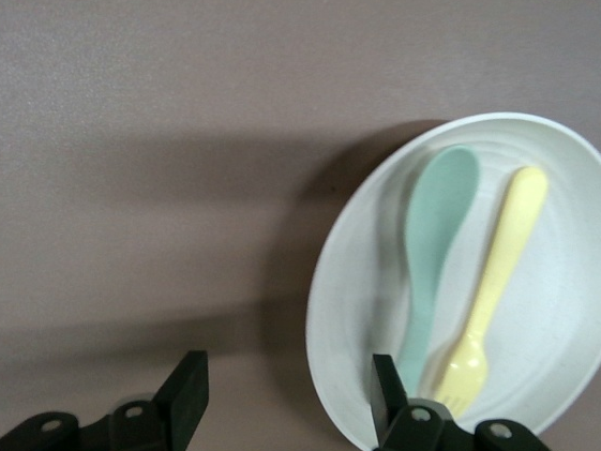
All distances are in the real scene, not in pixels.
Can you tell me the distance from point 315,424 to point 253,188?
0.139 meters

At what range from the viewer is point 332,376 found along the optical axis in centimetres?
21.7

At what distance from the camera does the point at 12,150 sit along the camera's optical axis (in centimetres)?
16.6

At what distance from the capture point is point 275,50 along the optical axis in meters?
0.185

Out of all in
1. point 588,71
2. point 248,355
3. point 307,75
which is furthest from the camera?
point 588,71

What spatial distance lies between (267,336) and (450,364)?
0.109 meters

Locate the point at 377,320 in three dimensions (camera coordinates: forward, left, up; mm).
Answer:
(230, -43, -53)

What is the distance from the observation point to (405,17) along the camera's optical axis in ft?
0.650

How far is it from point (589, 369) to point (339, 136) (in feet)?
0.698

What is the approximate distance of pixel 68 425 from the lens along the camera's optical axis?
106 mm

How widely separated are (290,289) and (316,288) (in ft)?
0.069

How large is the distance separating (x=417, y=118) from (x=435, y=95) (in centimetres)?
1.5

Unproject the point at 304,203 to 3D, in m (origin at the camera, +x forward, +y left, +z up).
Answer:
(0.204, -0.002, 0.011)

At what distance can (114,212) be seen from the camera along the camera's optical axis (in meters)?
0.180

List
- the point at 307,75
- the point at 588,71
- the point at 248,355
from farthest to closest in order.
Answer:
the point at 588,71 > the point at 248,355 > the point at 307,75

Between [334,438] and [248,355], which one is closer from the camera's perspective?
[248,355]

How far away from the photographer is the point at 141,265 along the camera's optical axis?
188mm

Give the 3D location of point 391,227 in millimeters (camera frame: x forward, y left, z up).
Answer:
(221, -49, -1)

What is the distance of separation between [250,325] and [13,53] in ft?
0.492

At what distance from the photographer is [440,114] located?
0.705ft

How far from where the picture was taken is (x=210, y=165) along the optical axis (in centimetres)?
18.7

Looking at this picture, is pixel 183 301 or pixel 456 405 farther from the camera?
pixel 456 405

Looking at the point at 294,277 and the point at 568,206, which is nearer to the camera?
the point at 294,277
